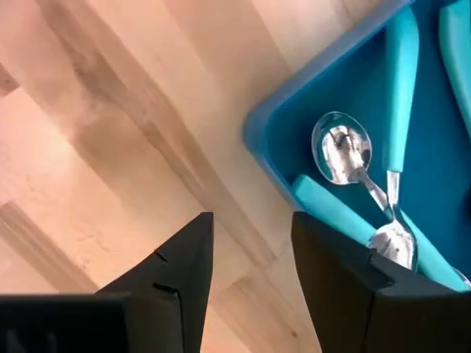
[request] Find the gripper displacement, left-right and up-down in the camera view, that aligns it with the blue bin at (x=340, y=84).
[reply] right 6 cm, up 4 cm
[request] Vertically, in the tool's frame, how far is it from the tool tip's line to the teal-green handle at (x=454, y=21)?
[reply] up 8 cm
[request] Find the left/right offset of the teal-green handle at (x=454, y=21) relative to the tips of the gripper.
[reply] right 13 cm
[request] Looking down the gripper's axis, how far ahead of the tips is the teal handle at (x=320, y=202)?
[reply] approx. 8 cm
[request] The teal handle at (x=320, y=202) right of the gripper? True or false?
[reply] true
[request] Work out how far the blue bin is from the camera's viewpoint.
[reply] approx. 21 cm
